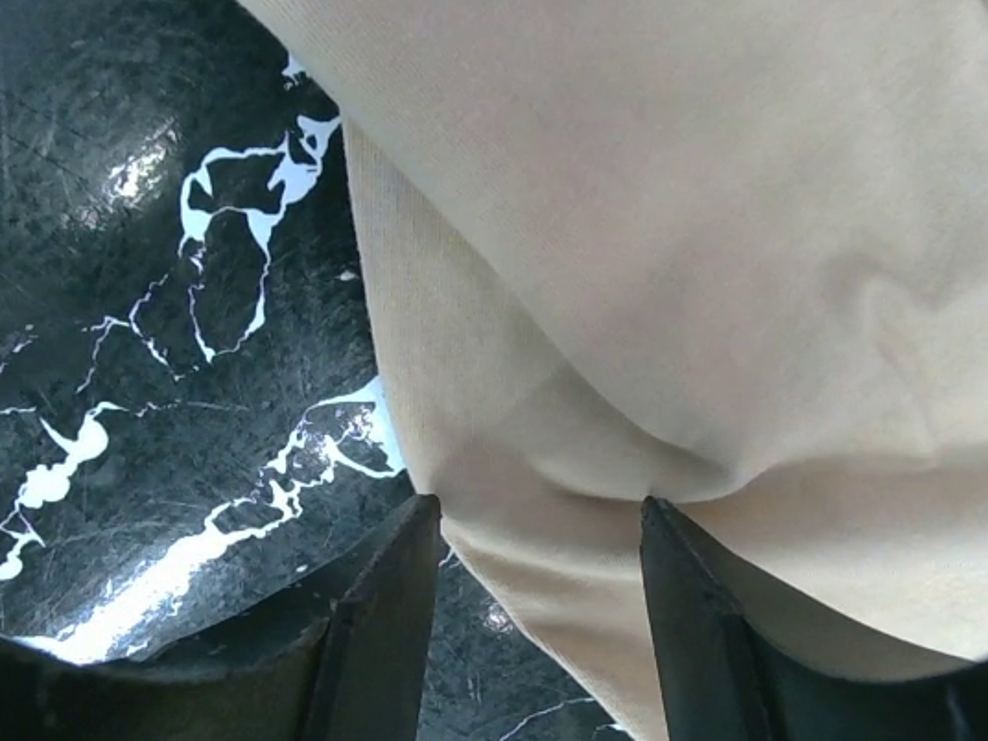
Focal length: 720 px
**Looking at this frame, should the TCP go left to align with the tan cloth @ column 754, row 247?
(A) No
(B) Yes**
(A)

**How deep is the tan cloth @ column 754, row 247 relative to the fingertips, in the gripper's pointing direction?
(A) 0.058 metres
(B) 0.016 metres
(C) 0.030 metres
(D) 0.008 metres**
(C)

